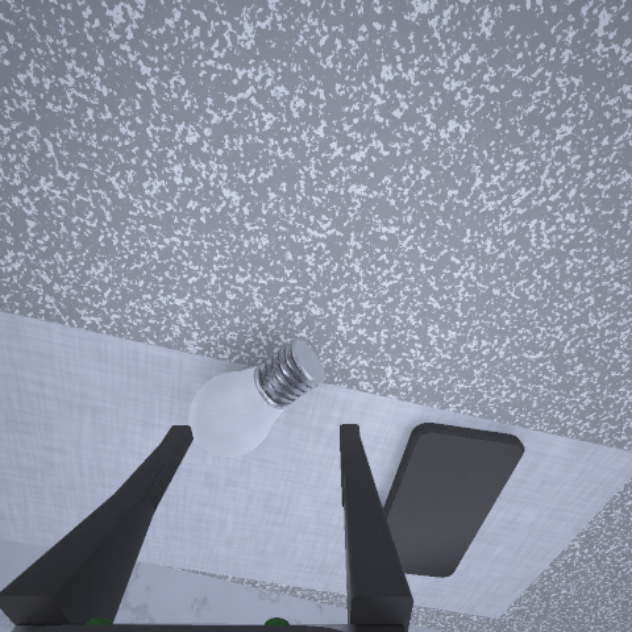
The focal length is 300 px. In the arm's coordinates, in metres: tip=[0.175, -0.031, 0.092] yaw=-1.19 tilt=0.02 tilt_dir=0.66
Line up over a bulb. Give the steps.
Bulb: at (252, 400)
Spot straight below the gripper: (275, 394)
Offset right in the image: about -0.011 m
Offset up in the image: about 0.000 m
Image right, in the arm's axes = (cos(yaw), sin(yaw)) = (cos(-1.19), sin(-1.19)) = (0.372, -0.928)
Image up, in the arm's axes = (-sin(yaw), cos(yaw)) = (0.928, 0.372)
Move = offset right * image right + offset up * image up = -0.011 * (0.372, -0.928) + 0.000 * (0.928, 0.372) = (-0.004, 0.010) m
Goal = tip + move = (0.175, -0.031) + (-0.004, 0.010) = (0.171, -0.021) m
Distance to move = sqrt((-0.004)^2 + 0.010^2) = 0.011 m
Already lined up (within 0.02 m)? 0.011 < 0.02, so yes
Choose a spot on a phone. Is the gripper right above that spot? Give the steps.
Phone: at (447, 493)
Spot straight below the gripper: (275, 394)
Offset right in the image: about 0.105 m
Offset up in the image: about -0.103 m
Image right, in the arm's axes = (cos(yaw), sin(yaw)) = (cos(-1.19), sin(-1.19)) = (0.372, -0.928)
Image up, in the arm's axes = (-sin(yaw), cos(yaw)) = (0.928, 0.372)
Move = offset right * image right + offset up * image up = 0.105 * (0.372, -0.928) + (-0.103) * (0.928, 0.372) = (-0.057, -0.136) m
Goal = tip + move = (0.175, -0.031) + (-0.057, -0.136) = (0.118, -0.167) m
Distance to move = sqrt((-0.057)^2 + (-0.136)^2) = 0.147 m
Lined up (within 0.02 m)? 0.147 >= 0.02, so no
